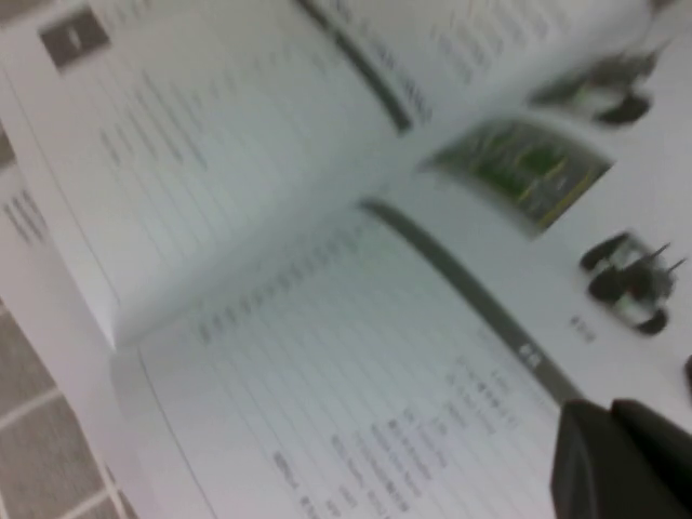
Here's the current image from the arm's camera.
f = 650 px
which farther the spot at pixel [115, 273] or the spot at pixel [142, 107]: the spot at pixel [142, 107]
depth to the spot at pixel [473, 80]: 28.5 cm
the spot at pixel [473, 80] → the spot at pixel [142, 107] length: 15.2 cm
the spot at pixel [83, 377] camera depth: 26.1 cm
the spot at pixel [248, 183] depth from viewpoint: 27.8 cm
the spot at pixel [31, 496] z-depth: 24.5 cm
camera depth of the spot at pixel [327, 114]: 28.8 cm
